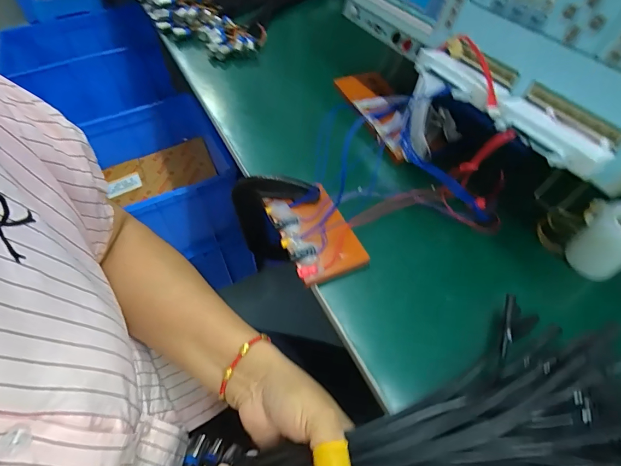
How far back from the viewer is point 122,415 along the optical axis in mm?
244

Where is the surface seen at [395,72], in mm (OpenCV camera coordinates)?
(124, -232, 532)

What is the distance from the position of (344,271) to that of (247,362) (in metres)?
0.125

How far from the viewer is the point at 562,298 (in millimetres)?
380

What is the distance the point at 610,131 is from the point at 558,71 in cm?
6.9

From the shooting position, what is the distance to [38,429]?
199 mm

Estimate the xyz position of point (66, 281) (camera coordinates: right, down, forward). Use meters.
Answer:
(-0.156, 0.031, 0.238)

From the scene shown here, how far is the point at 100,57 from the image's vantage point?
1269mm

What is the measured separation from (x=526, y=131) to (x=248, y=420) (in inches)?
13.05

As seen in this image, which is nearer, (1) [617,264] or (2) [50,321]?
(2) [50,321]

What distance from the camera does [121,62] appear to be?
1.273 metres

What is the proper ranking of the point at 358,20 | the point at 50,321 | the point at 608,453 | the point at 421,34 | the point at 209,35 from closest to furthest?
the point at 50,321, the point at 608,453, the point at 421,34, the point at 358,20, the point at 209,35

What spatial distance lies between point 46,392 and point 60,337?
0.098 ft

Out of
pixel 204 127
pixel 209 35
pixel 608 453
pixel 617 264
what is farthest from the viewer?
pixel 204 127

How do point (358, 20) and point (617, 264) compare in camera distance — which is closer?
point (617, 264)

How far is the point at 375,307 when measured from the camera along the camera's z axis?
0.505m

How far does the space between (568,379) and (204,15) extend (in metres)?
0.764

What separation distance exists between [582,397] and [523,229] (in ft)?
0.609

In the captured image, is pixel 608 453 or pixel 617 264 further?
pixel 617 264

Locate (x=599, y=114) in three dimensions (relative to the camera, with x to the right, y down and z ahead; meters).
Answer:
(0.237, -0.097, 0.299)

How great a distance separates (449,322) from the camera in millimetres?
472

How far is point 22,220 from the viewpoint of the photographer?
0.222 meters

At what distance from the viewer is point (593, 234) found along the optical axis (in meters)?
0.337
